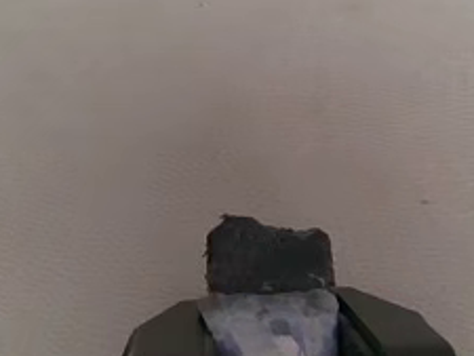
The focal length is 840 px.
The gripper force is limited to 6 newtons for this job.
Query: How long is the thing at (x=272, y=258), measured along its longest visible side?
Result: 1.4 centimetres
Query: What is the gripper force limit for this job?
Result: The gripper force limit is 6 newtons.
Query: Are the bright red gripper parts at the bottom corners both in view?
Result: Parts of the gripper are in view at the bottom, but they are dark grey or black, not bright red.
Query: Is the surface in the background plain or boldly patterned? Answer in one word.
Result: Plain
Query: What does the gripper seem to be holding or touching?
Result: It seems to be holding or touching a dark piece with a rough, uneven top edge.
